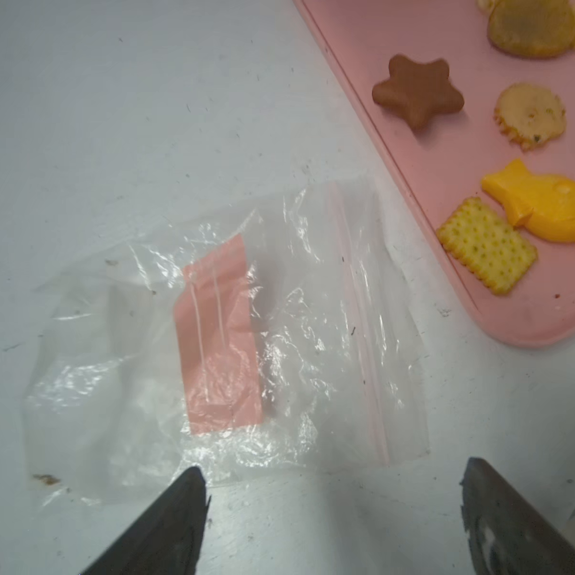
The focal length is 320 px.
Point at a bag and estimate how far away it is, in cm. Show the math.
Pixel: (218, 338)
Edge pixels: (35, 367), (410, 317)
Size in the image = √((410 − 35)² + (367 − 317)²) = 378 px
Actual size ≈ 20.2 cm
Depth = focal length × actual size ÷ size in the image = 320 × 20.2 ÷ 378 = 17.1 cm
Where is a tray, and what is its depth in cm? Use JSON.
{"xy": [527, 319], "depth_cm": 17.2}
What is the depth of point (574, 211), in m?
0.175
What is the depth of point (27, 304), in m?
0.179
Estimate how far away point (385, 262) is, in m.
0.184
